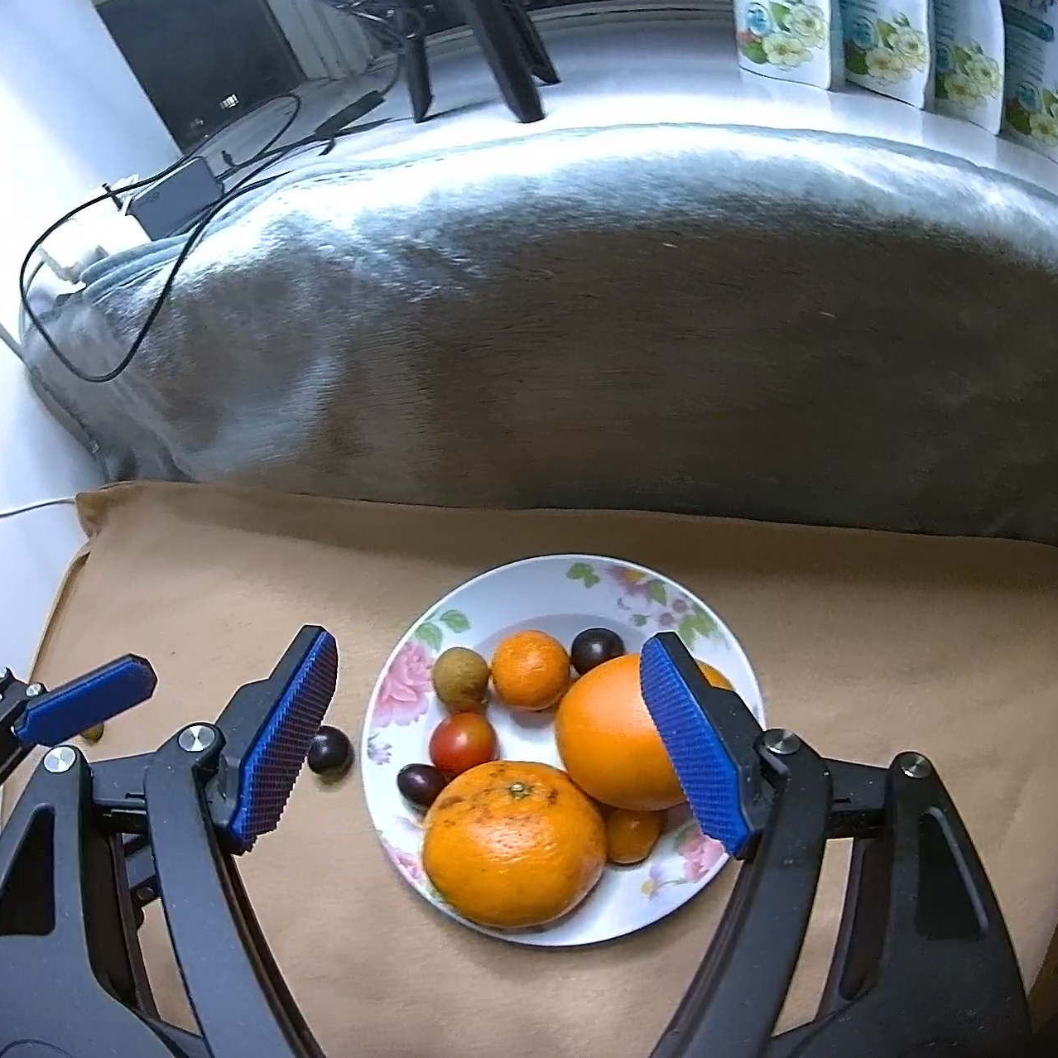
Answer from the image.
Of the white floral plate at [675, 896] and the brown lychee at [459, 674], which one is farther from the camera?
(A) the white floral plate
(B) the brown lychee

B

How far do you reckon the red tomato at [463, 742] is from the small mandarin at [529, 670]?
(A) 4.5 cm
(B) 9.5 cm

A

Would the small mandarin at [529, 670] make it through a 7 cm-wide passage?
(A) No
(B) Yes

B

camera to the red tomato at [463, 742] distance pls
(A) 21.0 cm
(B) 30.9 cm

A

